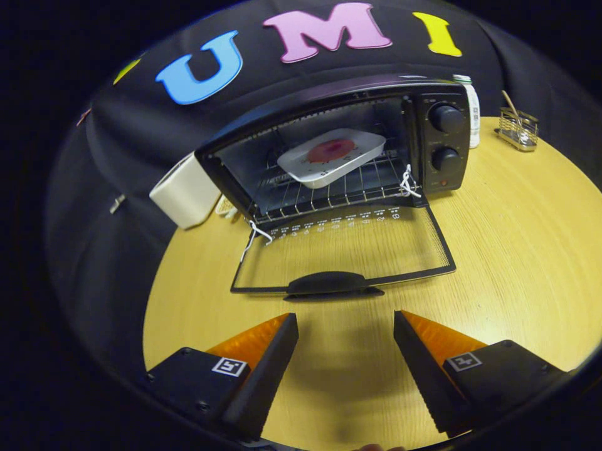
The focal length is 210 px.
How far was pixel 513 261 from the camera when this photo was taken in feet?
0.45

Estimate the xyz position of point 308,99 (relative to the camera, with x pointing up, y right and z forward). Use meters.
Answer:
(0.145, -0.001, 0.170)

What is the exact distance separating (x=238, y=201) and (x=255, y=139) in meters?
0.15

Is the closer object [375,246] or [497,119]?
[375,246]

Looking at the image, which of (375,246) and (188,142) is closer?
(375,246)

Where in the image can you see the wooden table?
(522, 250)

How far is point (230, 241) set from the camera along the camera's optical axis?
38.1 centimetres

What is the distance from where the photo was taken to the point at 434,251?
0.20m

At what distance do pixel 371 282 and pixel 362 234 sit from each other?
0.10 m

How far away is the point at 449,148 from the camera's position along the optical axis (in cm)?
17.4

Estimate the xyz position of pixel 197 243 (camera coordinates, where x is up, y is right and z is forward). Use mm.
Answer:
(-45, -246, 440)

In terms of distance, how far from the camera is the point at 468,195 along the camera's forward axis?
0.752 feet

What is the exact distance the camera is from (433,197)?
0.844 feet

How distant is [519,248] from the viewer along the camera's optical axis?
140mm

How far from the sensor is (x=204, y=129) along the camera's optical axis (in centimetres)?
59.0

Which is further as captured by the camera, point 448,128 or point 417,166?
point 417,166

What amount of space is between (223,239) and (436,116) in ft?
1.35

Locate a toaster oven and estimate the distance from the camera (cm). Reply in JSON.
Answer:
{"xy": [340, 150], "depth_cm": 31.1}

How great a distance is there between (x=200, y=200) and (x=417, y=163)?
467 mm
